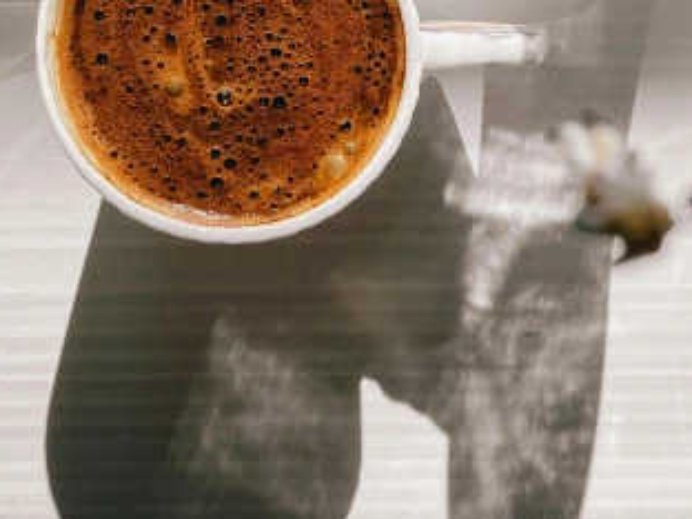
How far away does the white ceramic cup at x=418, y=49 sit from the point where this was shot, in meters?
0.32
